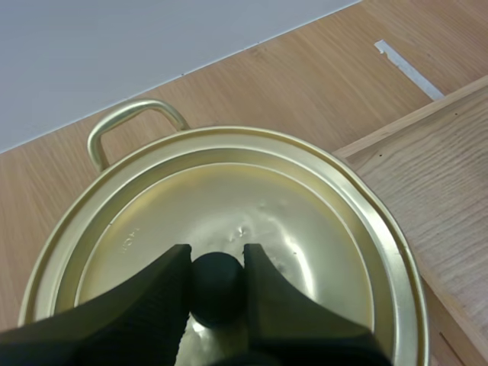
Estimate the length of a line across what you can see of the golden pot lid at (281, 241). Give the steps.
True span ≈ 16.6 cm
Edge pixels: (63, 218), (412, 256)
Apparent span = √((412 - 63)² + (256 - 218)²) = 351 px
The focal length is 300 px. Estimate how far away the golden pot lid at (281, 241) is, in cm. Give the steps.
Depth = focal length · true span / apparent span = 300 · 16.6 / 351 = 14.2 cm
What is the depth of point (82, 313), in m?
0.067
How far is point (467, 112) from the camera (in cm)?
24.1
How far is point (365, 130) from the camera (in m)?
0.249
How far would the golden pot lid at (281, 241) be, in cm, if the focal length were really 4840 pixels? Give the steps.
Depth = focal length · true span / apparent span = 4840 · 16.6 / 351 = 228.9 cm
